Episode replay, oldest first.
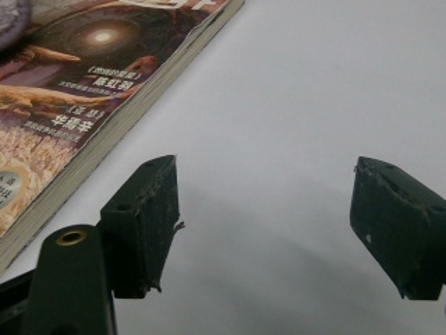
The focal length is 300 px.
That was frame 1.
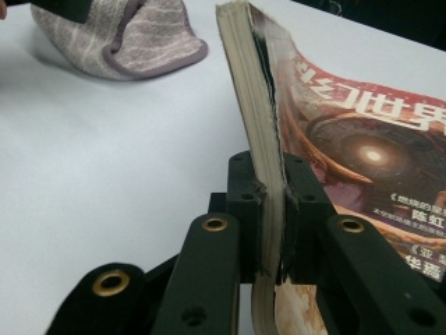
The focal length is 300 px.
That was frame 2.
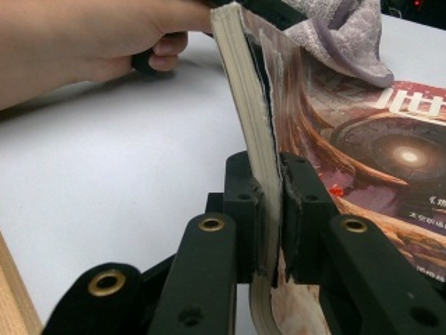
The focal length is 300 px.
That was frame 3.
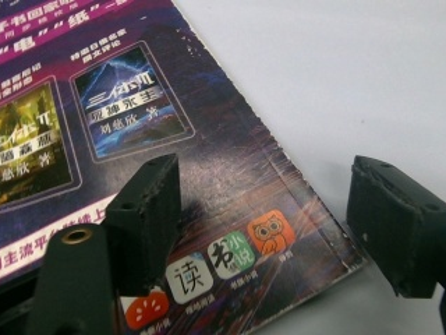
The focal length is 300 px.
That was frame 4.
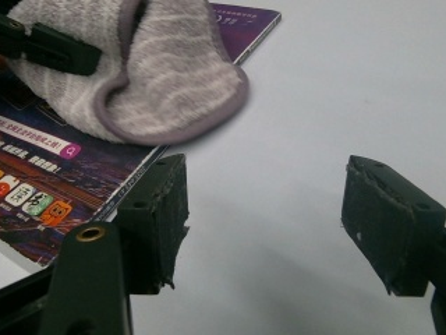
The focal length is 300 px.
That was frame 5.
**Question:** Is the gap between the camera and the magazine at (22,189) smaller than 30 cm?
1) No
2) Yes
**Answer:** 2

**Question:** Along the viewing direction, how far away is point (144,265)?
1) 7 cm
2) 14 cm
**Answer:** 1

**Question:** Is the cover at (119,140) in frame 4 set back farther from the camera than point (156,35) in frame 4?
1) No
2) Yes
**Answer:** 1

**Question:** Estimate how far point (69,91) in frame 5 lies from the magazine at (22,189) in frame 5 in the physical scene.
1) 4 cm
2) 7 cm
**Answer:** 2

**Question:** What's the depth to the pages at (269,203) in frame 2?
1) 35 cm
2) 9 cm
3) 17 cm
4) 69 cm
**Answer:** 2

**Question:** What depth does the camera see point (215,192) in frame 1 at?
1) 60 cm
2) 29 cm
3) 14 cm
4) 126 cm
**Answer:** 3

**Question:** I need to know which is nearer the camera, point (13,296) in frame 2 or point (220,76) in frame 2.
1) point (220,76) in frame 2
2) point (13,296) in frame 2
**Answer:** 2

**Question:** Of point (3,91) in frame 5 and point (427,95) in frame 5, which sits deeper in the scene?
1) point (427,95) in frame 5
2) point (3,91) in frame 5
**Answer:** 2

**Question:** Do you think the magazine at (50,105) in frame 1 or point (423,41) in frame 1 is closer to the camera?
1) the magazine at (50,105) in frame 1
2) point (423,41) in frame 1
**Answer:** 1

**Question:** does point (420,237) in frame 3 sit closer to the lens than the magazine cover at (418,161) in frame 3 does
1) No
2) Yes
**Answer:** 2

